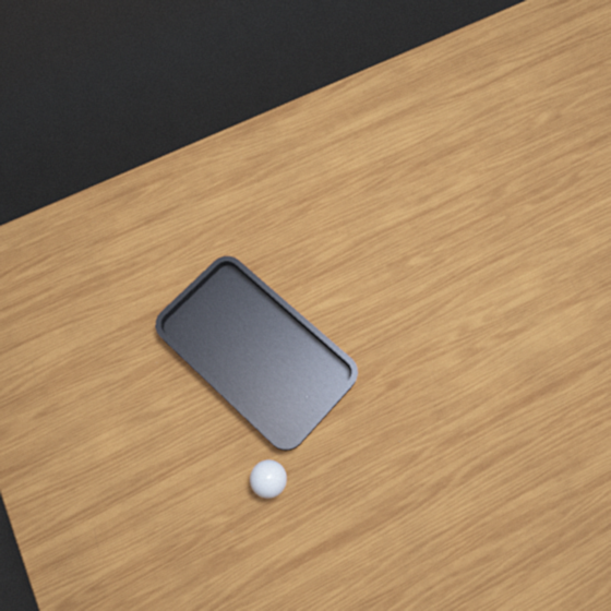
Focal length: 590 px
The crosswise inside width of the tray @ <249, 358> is 0.127m.
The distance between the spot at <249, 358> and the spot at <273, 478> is 0.156m.
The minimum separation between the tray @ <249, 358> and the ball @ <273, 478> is 0.016m.
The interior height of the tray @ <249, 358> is 0.017m.
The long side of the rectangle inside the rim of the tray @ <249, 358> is 0.228m.
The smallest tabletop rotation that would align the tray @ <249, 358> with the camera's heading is 47°.
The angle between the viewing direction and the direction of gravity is 19°.
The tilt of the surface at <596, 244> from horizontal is 0°.
